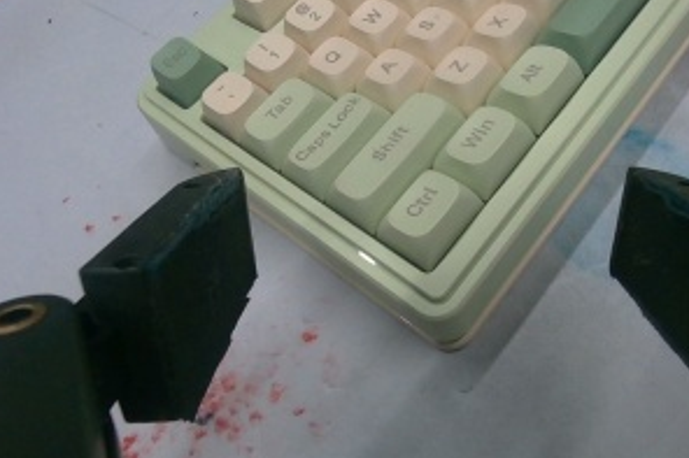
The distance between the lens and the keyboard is 5.7 in.
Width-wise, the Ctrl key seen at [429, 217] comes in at 0.9 in.
